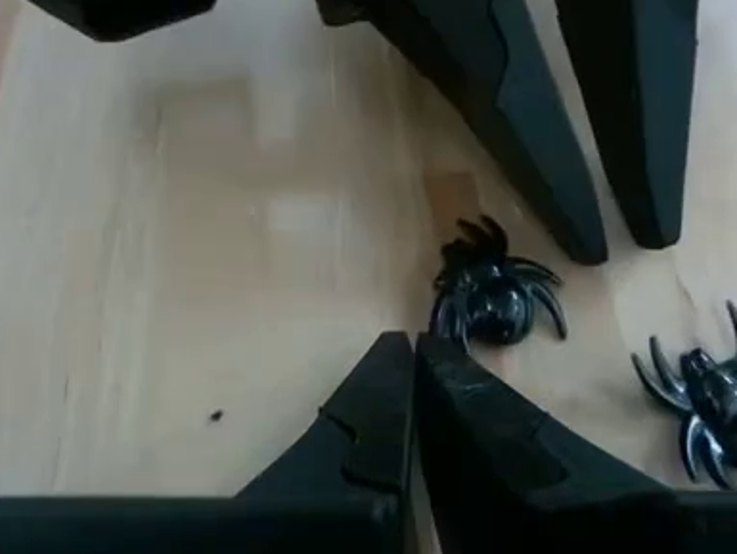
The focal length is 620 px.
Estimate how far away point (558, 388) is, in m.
0.107
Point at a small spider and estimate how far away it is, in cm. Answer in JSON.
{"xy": [491, 280], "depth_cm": 11.6}
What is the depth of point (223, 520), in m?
0.034
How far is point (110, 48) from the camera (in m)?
0.155
